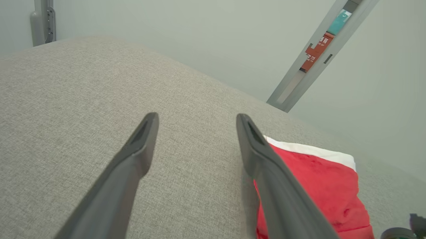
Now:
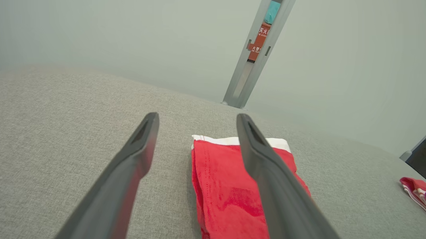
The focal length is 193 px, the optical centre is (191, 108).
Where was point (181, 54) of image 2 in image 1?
[234, 47]
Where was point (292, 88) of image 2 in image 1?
[345, 103]
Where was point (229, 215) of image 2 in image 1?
hidden
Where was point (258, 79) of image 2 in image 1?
[310, 87]
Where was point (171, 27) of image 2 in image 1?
[230, 19]
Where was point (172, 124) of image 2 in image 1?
[228, 117]
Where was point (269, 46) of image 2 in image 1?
[331, 54]
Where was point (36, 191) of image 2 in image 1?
[110, 154]
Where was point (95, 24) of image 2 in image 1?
[157, 6]
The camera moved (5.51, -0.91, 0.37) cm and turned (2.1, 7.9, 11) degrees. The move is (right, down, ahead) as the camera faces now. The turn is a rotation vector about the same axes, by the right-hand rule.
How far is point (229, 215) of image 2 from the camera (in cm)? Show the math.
In image 1: hidden, so can't triangulate
Estimated depth ~ 18.6 cm
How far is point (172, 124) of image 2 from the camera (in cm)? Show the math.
In image 1: (228, 117)
Lens distortion: small
With the camera's turn undone = (228, 117) rotated by (-2.1, -7.9, -11) degrees = (203, 119)
Parallax in x = 203 - 172 = 31 px
Pixels from centre = 203 - 191 = 12 px
Depth = (focal length * move right - pixels from centre * move ahead) / parallax = (193 * 5.51 - 12 * 0.37) / 31 = (1063.43 - 4.44) / 31 = 1058.99 / 31 = 34.2 cm
